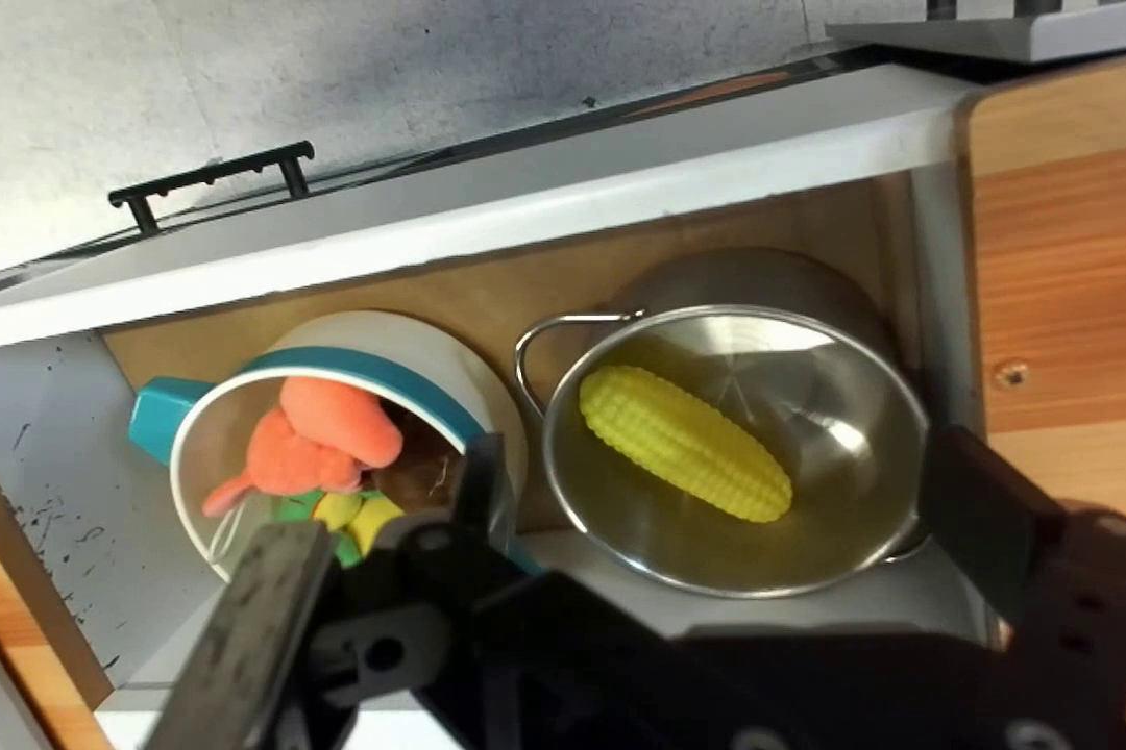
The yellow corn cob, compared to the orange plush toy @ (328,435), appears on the right side in the image.
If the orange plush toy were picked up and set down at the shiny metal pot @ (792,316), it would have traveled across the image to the right.
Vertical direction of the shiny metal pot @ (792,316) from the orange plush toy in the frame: up
